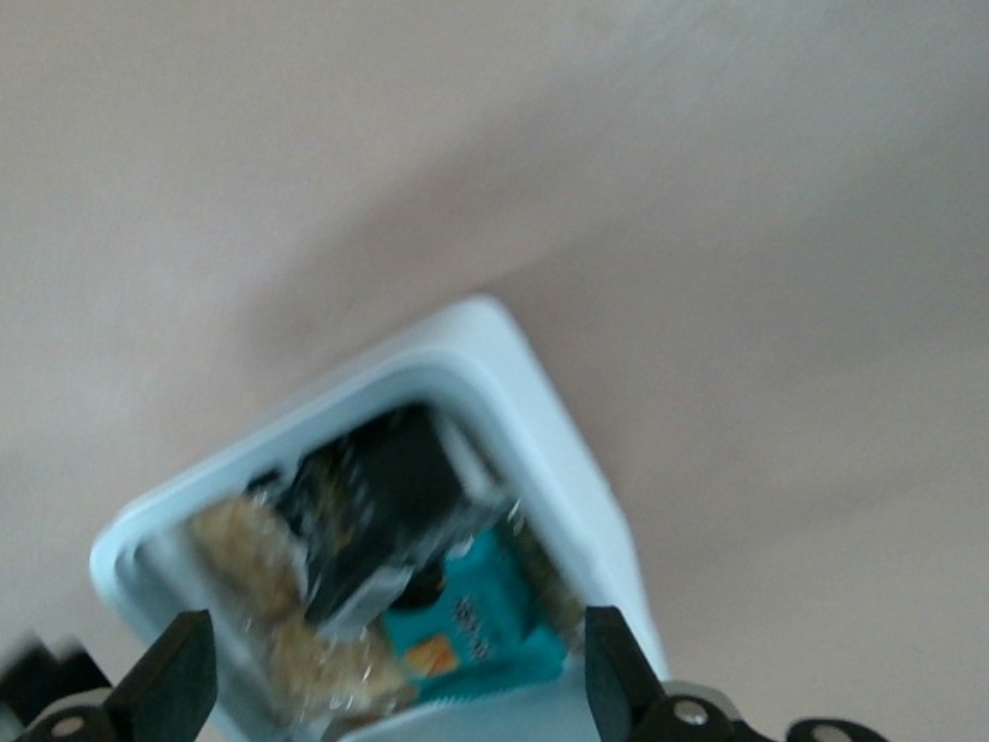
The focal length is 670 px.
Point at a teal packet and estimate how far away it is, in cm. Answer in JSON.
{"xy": [483, 639], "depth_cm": 22.3}
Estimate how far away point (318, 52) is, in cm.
27.5
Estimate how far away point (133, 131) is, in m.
0.297
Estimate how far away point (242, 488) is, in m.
0.200
